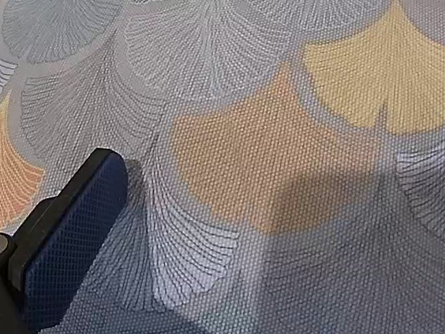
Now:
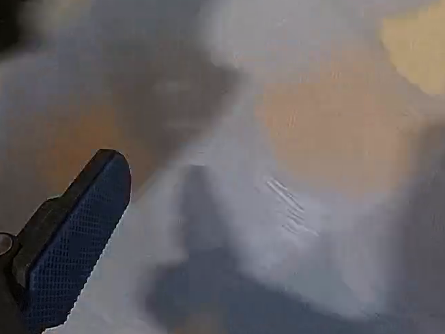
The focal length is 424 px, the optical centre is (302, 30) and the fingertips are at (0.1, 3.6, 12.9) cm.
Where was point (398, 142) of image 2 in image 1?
[320, 172]
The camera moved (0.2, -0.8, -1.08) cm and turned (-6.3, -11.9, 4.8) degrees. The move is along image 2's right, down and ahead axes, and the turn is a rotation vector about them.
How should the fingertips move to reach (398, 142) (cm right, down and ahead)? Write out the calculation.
Same point in image 1: (320, 172)
Lens distortion: too large to triangulate
Estimated depth ≈ 11.9 cm
Right of the camera ≈ 2.8 cm
Down from the camera ≈ 3.3 cm
Offset = (right, down, depth) - fingertips = (2.8, 3.3, 11.9) - (0.1, 3.6, 12.9) = (2.7, -0.3, -1.0) cm
If I closed now, would that point be between the fingertips? maybe
